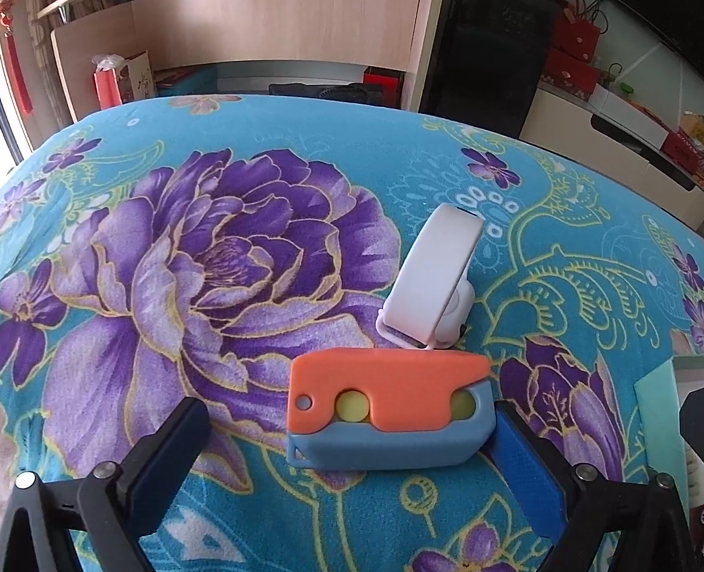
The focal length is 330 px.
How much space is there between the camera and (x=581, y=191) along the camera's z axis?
0.739 feet

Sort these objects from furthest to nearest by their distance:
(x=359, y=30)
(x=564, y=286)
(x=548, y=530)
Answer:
(x=359, y=30), (x=564, y=286), (x=548, y=530)

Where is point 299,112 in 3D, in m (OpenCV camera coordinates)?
(-0.043, -0.147, 0.249)

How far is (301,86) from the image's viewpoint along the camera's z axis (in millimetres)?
1015

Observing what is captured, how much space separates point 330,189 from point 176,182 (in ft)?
0.33

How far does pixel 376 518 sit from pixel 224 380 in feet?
0.25

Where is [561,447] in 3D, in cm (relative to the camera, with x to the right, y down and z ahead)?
(9.3, 6.9, 11.0)

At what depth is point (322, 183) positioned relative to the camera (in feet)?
0.62

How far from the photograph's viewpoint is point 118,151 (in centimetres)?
20.6

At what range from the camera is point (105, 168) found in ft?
0.63

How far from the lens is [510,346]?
0.14m

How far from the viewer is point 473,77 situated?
2.931ft

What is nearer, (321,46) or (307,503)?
(307,503)

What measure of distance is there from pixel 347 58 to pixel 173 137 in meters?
1.14

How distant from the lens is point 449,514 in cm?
9.2

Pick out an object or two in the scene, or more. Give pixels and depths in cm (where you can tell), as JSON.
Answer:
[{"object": "white ring-shaped gadget", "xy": [437, 283]}, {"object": "orange-and-blue folding toy knife", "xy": [387, 414], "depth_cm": 9.2}]

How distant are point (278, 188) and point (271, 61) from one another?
145.0cm

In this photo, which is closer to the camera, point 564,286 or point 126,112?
point 564,286
